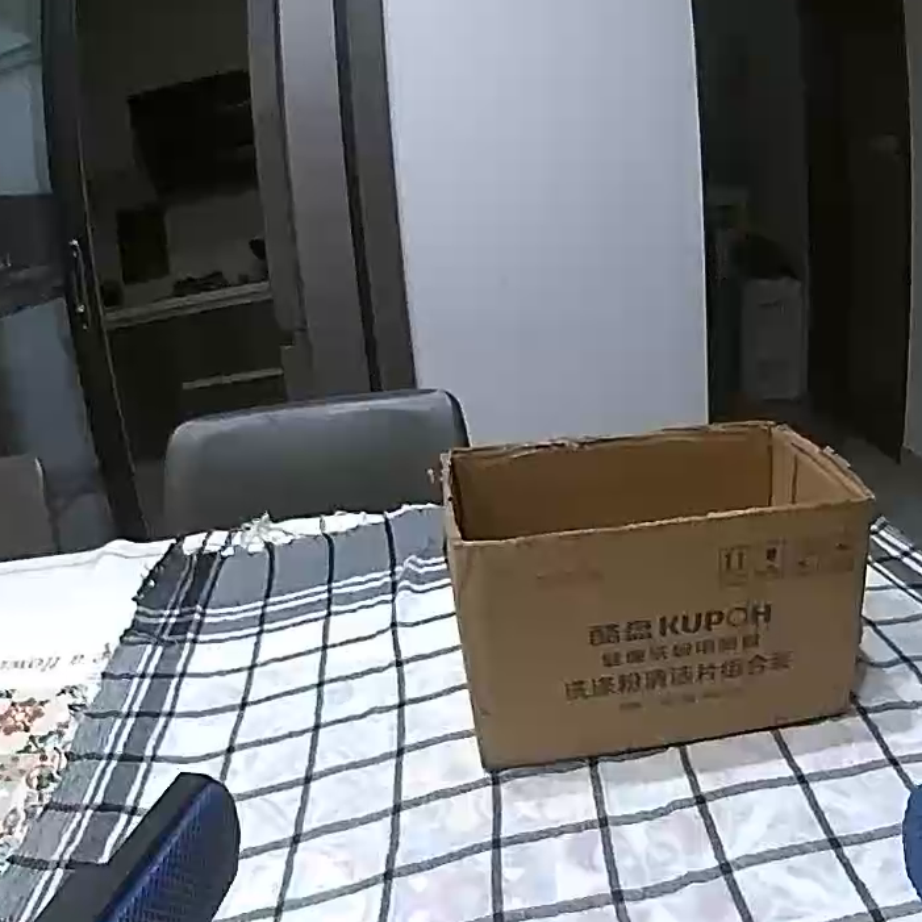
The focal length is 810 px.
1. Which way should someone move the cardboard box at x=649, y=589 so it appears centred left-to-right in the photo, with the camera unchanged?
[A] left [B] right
A
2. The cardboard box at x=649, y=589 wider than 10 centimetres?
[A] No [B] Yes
B
